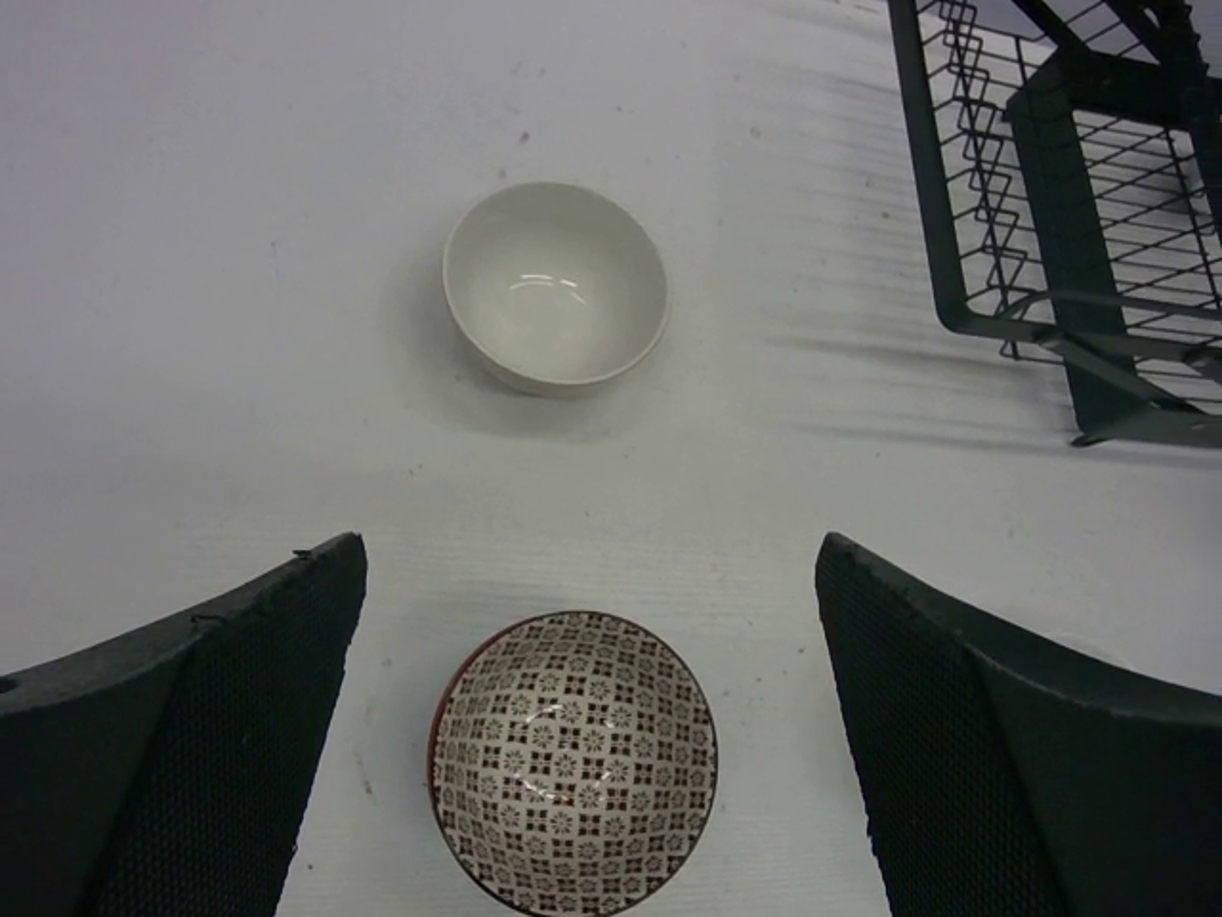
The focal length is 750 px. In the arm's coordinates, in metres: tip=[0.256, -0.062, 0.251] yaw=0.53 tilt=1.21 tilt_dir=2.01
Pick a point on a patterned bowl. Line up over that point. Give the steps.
Patterned bowl: at (575, 759)
Going straight down, the gripper lands at: (493, 671)
Gap right in the picture ≈ 0.043 m
Gap up in the picture ≈ -0.035 m
Picture right, in the arm's axes = (cos(yaw), sin(yaw)) = (cos(0.53), sin(0.53)) = (0.863, 0.506)
Picture up, in the arm's axes = (-sin(yaw), cos(yaw)) = (-0.506, 0.863)
Move = gap right × picture right + gap up × picture up = 0.043 × (0.863, 0.506) + (-0.035) × (-0.506, 0.863) = (0.055, -0.008) m
Goal = tip + move = (0.256, -0.062) + (0.055, -0.008) = (0.311, -0.070) m
Distance to move = √(0.055² + (-0.008)²) = 0.056 m
Lined up before moving (within 0.02 m)? 0.056 ≥ 0.02, so no
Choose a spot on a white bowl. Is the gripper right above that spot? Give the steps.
White bowl: at (556, 287)
Going straight down, the gripper lands at: (493, 671)
Gap right in the picture ≈ 0.027 m
Gap up in the picture ≈ 0.225 m
Picture right, in the arm's axes = (cos(yaw), sin(yaw)) = (cos(0.53), sin(0.53)) = (0.863, 0.506)
Picture up, in the arm's axes = (-sin(yaw), cos(yaw)) = (-0.506, 0.863)
Move = gap right × picture right + gap up × picture up = 0.027 × (0.863, 0.506) + 0.225 × (-0.506, 0.863) = (-0.091, 0.208) m
Goal = tip + move = (0.256, -0.062) + (-0.091, 0.208) = (0.165, 0.146) m
Distance to move = √((-0.091)² + 0.208²) = 0.227 m
Lined up (within 0.02 m)? 0.227 ≥ 0.02, so no
